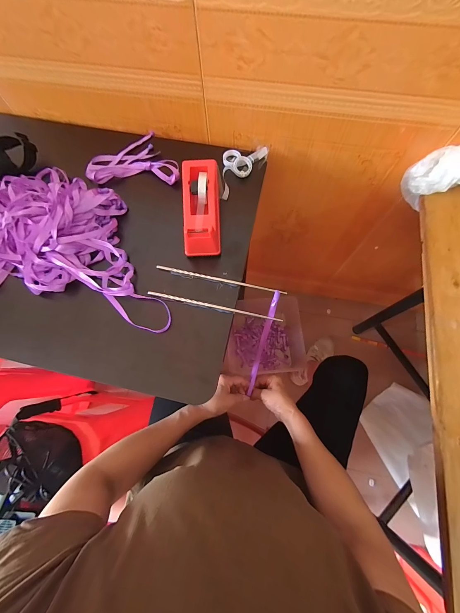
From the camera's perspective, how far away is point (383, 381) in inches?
43.26

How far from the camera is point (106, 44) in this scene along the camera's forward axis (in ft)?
1.432

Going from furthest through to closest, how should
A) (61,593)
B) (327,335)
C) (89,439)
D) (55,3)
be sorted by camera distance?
(327,335) → (89,439) → (55,3) → (61,593)

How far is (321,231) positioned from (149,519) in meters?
0.776

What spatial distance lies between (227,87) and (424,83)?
0.316 metres

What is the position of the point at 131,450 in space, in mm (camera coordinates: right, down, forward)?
(-163, 238, 422)

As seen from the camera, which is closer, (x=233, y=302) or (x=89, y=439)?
(x=233, y=302)

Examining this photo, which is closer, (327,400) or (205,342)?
(205,342)

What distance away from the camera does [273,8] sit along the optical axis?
1.143ft

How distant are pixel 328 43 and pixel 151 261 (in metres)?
0.434

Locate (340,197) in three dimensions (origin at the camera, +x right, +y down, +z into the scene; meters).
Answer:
(0.276, -0.272, 0.639)

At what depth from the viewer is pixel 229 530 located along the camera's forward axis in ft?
0.814

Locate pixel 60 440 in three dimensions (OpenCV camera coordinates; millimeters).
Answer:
(-404, 318, 607)

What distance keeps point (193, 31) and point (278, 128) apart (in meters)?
0.202

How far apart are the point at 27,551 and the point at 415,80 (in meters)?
0.755

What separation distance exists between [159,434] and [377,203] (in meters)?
0.706

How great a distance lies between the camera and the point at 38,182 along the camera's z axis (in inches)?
19.81

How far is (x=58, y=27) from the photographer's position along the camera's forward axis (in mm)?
425

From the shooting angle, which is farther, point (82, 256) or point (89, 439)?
point (89, 439)

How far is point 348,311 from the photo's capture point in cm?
126.5

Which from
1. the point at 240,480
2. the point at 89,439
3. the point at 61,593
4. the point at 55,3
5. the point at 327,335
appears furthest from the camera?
the point at 327,335

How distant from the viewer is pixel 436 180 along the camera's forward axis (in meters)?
0.481

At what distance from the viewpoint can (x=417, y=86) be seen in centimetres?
40.2
